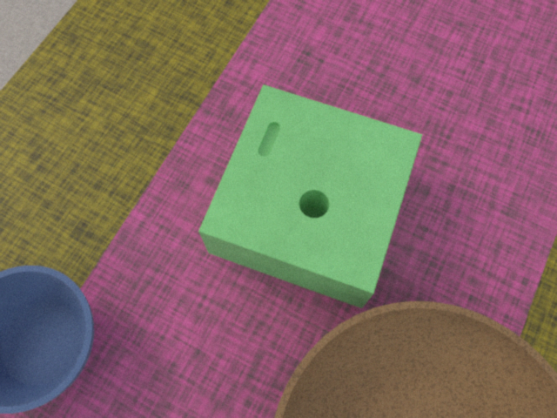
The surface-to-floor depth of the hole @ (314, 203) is 3.0 cm.
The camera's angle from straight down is 21 degrees.
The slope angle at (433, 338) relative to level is 42 degrees.
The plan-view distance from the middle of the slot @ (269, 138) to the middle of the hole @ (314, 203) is 5.1 cm.
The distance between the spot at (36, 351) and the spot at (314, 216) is 19.1 cm.
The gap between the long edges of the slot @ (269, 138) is 0.8 cm.
